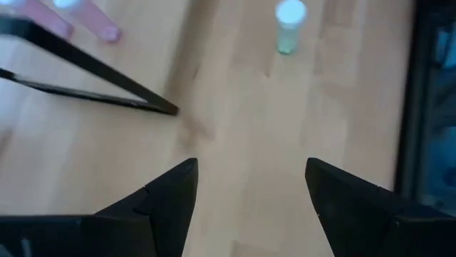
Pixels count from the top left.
Move the jaws to point at the white-topped bottle near [287, 18]: how far each way, in centimeters? Roughly is fine.
Answer: right by 4 / up by 8
After a 30 cm push forward along its pointing axis, is the end effector still shy of the white-topped bottle near [287, 18]?
Answer: no
